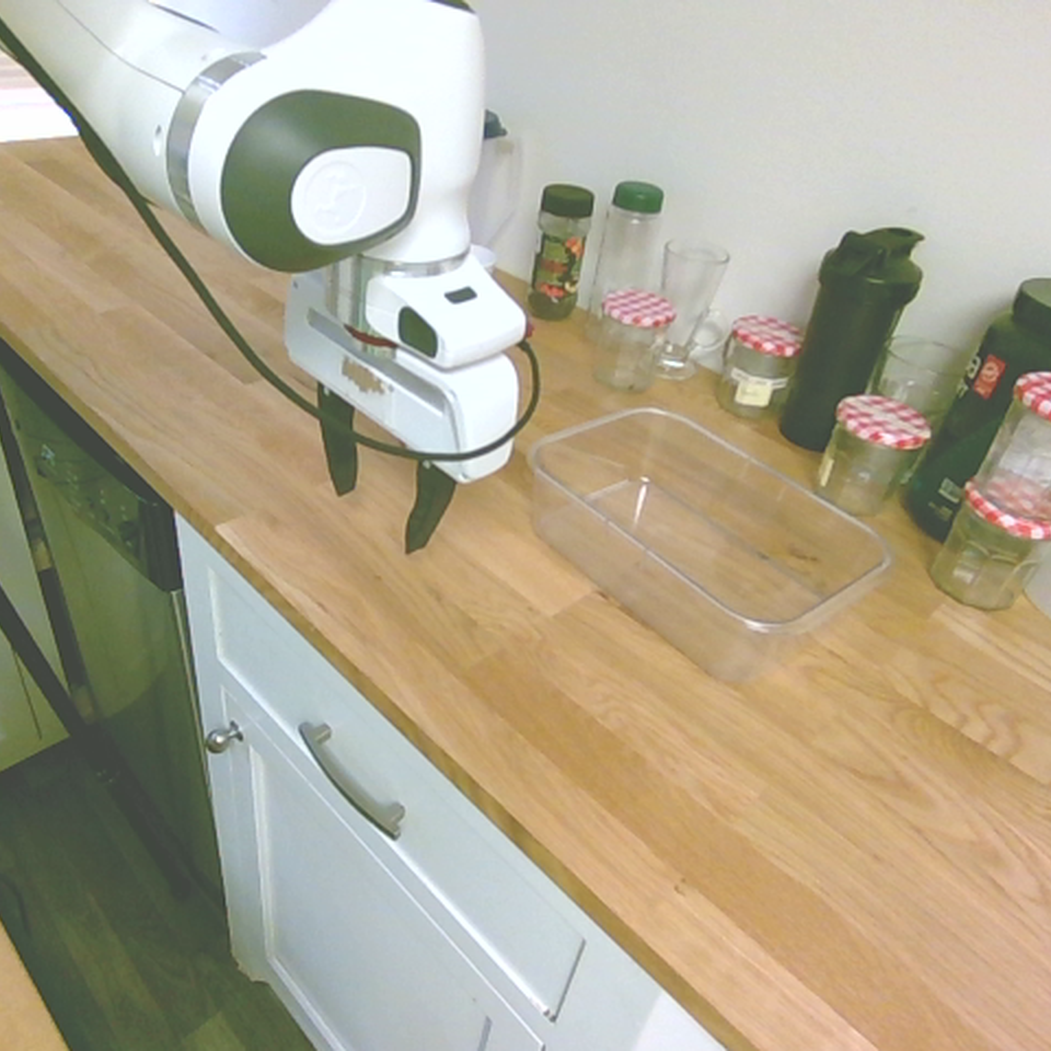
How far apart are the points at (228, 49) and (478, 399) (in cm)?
21.6
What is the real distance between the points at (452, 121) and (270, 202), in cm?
11.8
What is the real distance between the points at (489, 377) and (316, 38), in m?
0.193
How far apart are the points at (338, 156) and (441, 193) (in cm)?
9.0
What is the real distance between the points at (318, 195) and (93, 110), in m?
0.136
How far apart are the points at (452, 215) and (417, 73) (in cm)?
8.0
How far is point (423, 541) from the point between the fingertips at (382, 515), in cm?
4.9
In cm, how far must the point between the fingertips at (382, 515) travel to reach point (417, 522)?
5.9
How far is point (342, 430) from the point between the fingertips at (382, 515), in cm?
7.1
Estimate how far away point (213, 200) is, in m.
0.402
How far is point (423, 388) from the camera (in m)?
0.533
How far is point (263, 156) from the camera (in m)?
0.381
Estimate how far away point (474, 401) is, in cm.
49.9
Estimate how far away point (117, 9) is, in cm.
41.4
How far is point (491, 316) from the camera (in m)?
0.499
